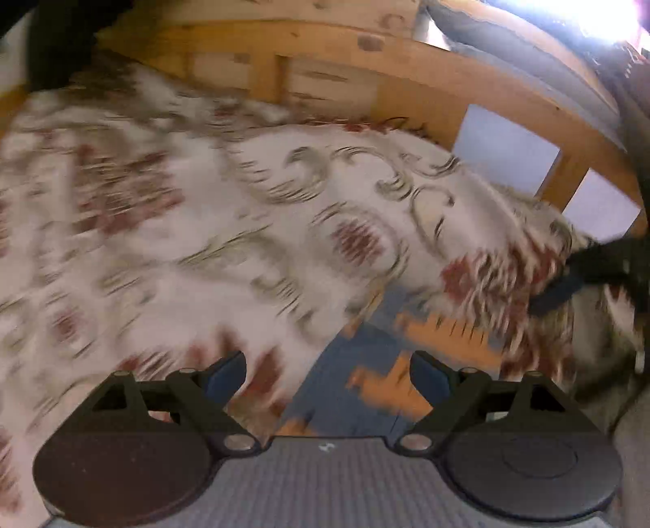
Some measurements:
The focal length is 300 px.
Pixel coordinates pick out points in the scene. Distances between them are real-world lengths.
**How far do you reckon the spot at pixel (208,301) is from the spot at pixel (367,42)? Answer in a sentence.**
The actual distance between the spot at pixel (208,301) and the spot at pixel (367,42) is close to 36.0 cm.

**Find the depth of the spot at pixel (345,505). Answer in a sentence.**
The spot at pixel (345,505) sits 4.0 cm from the camera.

**What distance separates the spot at pixel (450,52) from the camera? Answer in a sentence.**
The range from the camera to the spot at pixel (450,52) is 26.4 cm.

